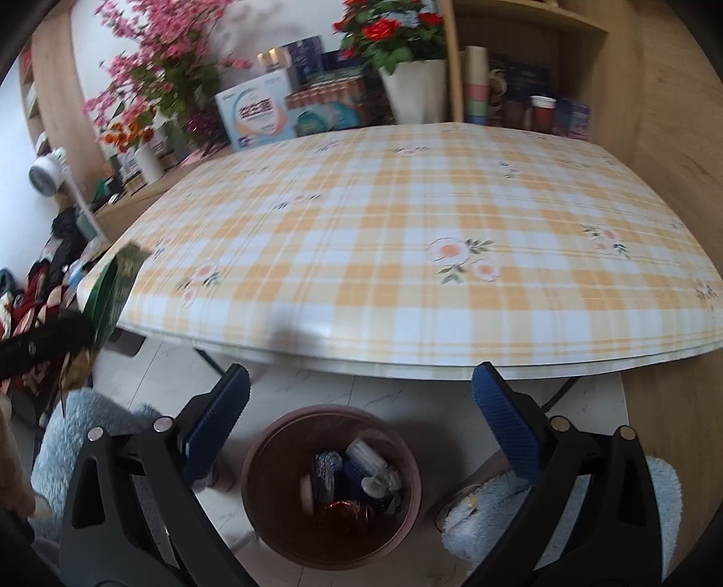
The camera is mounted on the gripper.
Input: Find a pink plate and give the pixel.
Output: I can't tell, because I don't see any pink plate.
Input: Which one's further back, pixel (280, 188) or pixel (495, 253)?
Output: Pixel (280, 188) is the farther one.
Input: At which pixel can you see the bin, and how far away, in centimetres?
Output: (257, 488), 32 centimetres
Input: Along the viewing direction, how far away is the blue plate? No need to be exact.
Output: The camera can't see the blue plate from here.
